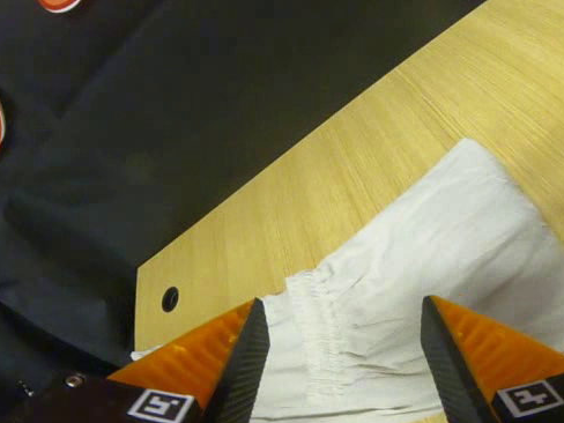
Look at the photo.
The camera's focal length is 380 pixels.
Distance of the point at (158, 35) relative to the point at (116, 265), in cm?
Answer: The point at (116, 265) and the point at (158, 35) sit about 54.2 cm from each other.
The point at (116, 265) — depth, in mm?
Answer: Seen from the camera, the point at (116, 265) lies at a depth of 712 mm.
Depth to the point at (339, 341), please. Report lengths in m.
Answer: The distance from the camera to the point at (339, 341) is 0.343 m.
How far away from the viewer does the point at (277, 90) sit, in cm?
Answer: The point at (277, 90) sits 46.1 cm from the camera.
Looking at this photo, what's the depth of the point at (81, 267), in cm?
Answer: Seen from the camera, the point at (81, 267) lies at a depth of 67.0 cm.
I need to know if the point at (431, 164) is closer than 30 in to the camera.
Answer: Yep.
